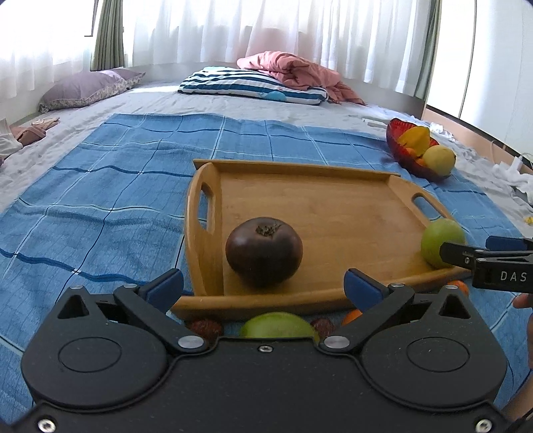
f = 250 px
Q: select one, left or right: which side of the reddish fruit at pixel [205, 328] is the wooden tray at pixel [333, 207] on in the picture?
[1] right
[2] left
A: [1]
Q: Toward the reddish fruit at pixel [205, 328], does the dark brown fruit at pixel [264, 251] need to move up or down in the image?
[1] up
[2] down
A: [2]
Q: From the camera's point of view, does the wooden tray at pixel [333, 207] need to move closer or farther to get to the dark brown fruit at pixel [264, 251]?
[1] closer
[2] farther
A: [1]
Q: To put the wooden tray at pixel [333, 207] at the reddish fruit at pixel [205, 328], which way in the frame must it move? Select up or down.
[1] down
[2] up
A: [1]
Q: Is the measured width of the dark brown fruit at pixel [264, 251] below 4.5 cm?
[1] No
[2] Yes
A: [1]
Q: Is the wooden tray at pixel [333, 207] farther from the camera than the reddish fruit at pixel [205, 328]? Select farther if so, closer if not.
[1] closer
[2] farther
A: [2]
